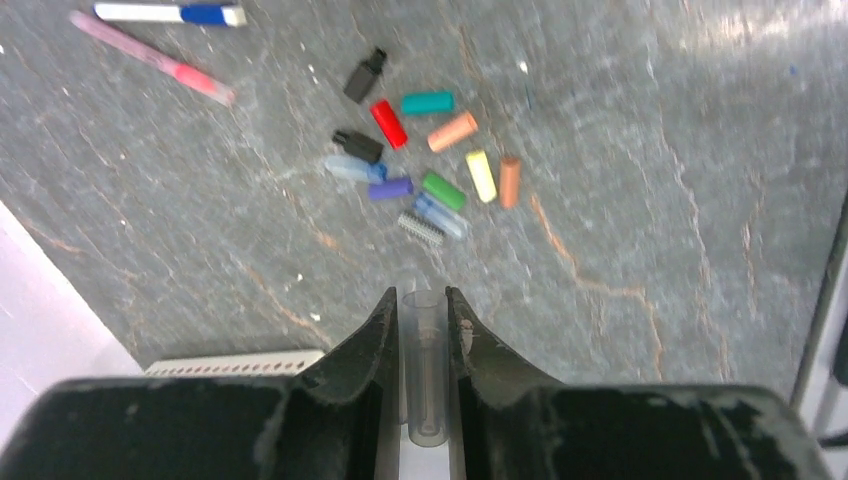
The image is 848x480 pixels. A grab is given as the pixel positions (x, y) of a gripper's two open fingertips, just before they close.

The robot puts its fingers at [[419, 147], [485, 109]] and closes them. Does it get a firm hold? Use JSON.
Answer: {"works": true}

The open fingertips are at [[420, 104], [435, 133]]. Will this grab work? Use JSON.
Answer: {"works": false, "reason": "too_narrow"}

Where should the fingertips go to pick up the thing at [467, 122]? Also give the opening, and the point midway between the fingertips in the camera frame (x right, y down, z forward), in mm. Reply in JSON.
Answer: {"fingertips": [[408, 78], [445, 157]], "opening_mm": 54, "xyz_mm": [-2, -76, 269]}

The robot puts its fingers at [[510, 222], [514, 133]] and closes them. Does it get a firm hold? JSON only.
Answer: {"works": true}

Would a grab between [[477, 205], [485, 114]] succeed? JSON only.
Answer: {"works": false, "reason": "blocked"}

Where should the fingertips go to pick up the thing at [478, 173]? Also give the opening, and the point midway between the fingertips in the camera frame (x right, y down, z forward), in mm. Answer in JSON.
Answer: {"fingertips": [[487, 207], [500, 142]], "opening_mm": 47, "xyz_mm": [40, -42, 278]}

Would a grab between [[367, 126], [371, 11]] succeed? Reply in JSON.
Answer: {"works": false, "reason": "blocked"}

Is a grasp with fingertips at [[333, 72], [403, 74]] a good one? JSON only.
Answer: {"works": true}

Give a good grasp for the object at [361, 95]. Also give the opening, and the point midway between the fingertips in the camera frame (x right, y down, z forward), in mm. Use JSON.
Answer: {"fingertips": [[346, 53], [391, 94]], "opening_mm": 35, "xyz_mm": [-37, -102, 262]}

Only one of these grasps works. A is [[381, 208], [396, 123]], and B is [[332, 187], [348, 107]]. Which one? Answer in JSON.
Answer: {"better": "B", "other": "slips"}

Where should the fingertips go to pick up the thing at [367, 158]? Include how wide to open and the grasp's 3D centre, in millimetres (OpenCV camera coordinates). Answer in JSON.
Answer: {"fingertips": [[339, 110], [353, 191]], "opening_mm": 59, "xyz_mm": [-58, -61, 298]}

